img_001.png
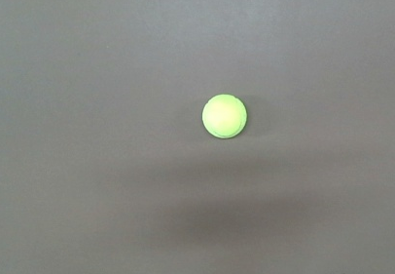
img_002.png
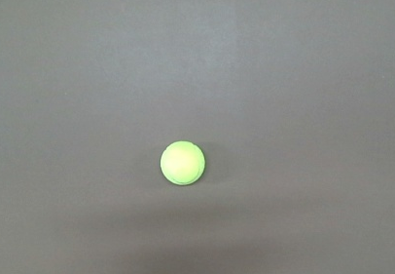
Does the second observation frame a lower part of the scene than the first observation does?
no

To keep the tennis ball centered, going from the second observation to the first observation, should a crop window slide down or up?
up

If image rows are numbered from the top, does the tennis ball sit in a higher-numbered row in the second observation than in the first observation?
yes

